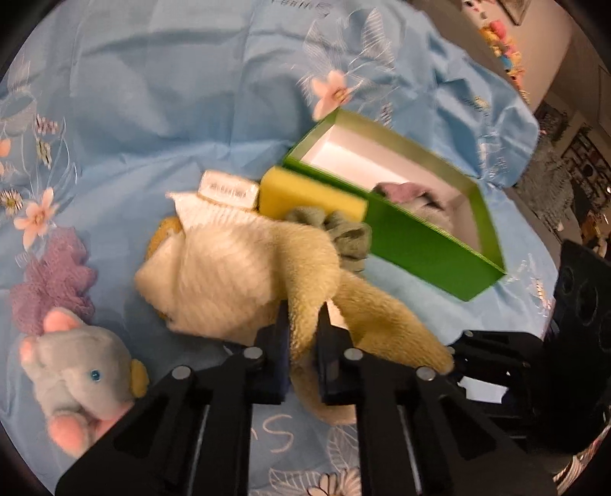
How far is point (413,298) from where the picture was taken? Tell me briefly. -> Roughly 0.229 meters from the viewpoint.
whats closer to the camera point (256,112) or point (446,303)
Tell me briefly. -> Going with point (446,303).
If I'm looking through this camera, how far away is point (467,242)? Tell me briefly. -> Looks like 0.292 meters.
Next: point (156,120) or point (476,107), which is closer to the camera? Tell me briefly. -> Point (156,120), I think.
Distance, point (156,120) to point (446,303)? Tell me briefly. -> 0.439 meters
distance from camera to point (479,267)? Tell me briefly. -> Depth: 0.201 meters.
How long would a straight line from point (476,107) to point (413,298) be? Tell me briefly. -> Straight line: 0.504 meters.
